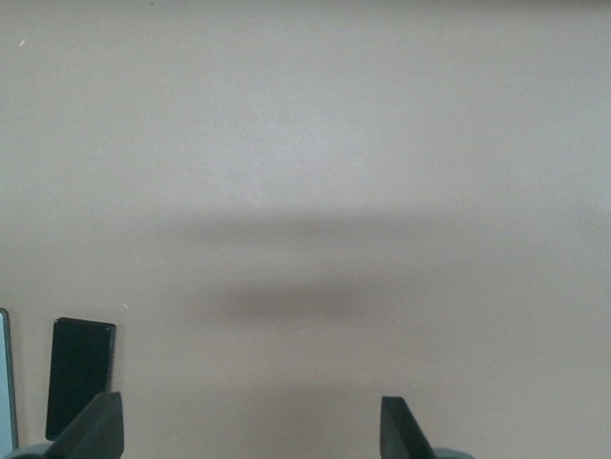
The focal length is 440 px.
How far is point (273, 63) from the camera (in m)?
0.490
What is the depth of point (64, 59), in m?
0.489
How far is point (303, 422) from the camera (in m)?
0.549
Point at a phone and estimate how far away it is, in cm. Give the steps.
Location: (78, 374)
Edges: (50, 378), (110, 382)
Span in the image = √((110 - 50)² + (382 - 378)²) = 60 px
Physical span ≈ 7.3 cm
Depth = focal length × physical span / span in the image = 440 × 7.3 / 60 = 53.5 cm
